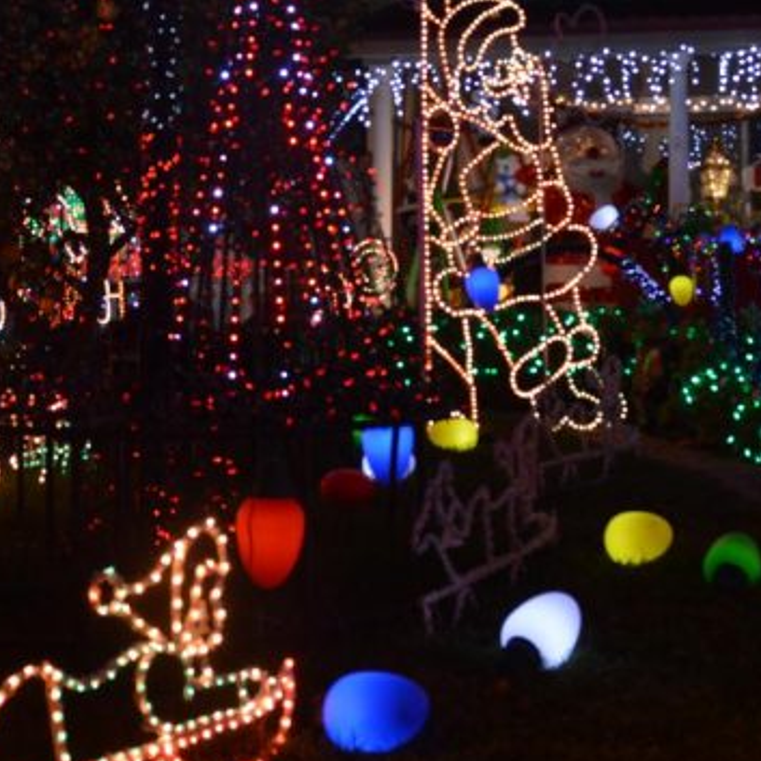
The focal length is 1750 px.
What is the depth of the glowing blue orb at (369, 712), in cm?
577.7
